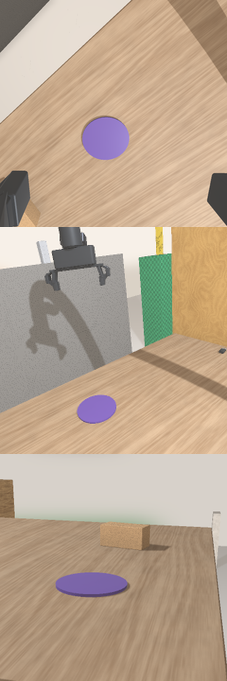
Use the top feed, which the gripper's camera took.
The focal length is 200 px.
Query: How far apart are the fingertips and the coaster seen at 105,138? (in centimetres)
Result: I'd put it at 30.0 cm.
